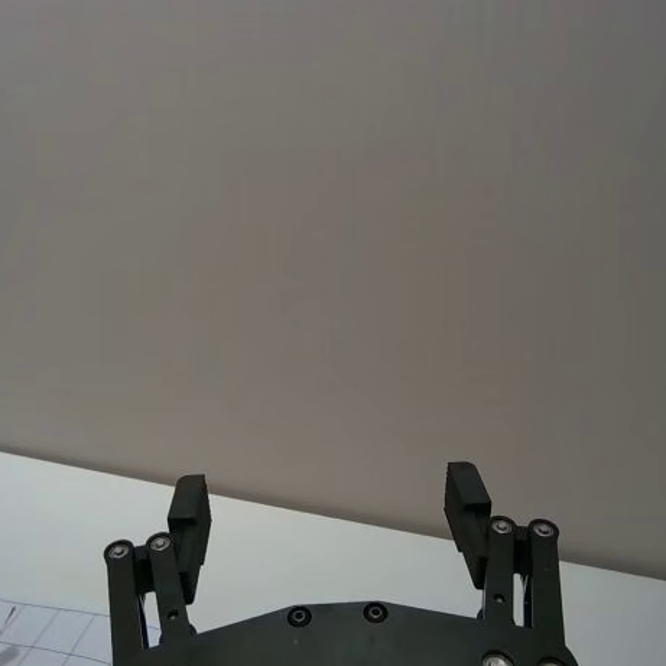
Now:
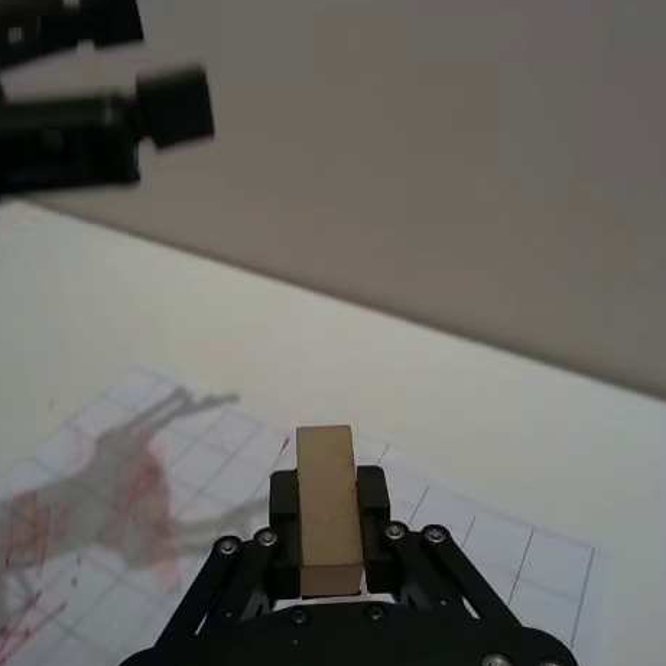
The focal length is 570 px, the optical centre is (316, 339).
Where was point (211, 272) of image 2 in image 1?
out of view
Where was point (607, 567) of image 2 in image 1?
hidden
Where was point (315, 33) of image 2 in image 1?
[29, 268]
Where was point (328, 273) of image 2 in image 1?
[62, 448]
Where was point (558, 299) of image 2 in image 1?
[237, 450]
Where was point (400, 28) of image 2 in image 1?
[93, 268]
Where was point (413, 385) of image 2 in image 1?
[129, 536]
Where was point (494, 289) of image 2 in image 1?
[193, 448]
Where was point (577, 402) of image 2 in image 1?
[256, 527]
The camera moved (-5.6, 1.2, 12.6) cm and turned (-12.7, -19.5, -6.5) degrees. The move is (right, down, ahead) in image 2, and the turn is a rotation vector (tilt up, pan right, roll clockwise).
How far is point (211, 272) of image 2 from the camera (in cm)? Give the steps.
Same point in image 1: out of view, so can't triangulate
Depth ≈ 47.1 cm
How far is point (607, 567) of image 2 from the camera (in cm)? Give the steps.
Same point in image 1: hidden, so can't triangulate
Depth ≈ 25.5 cm
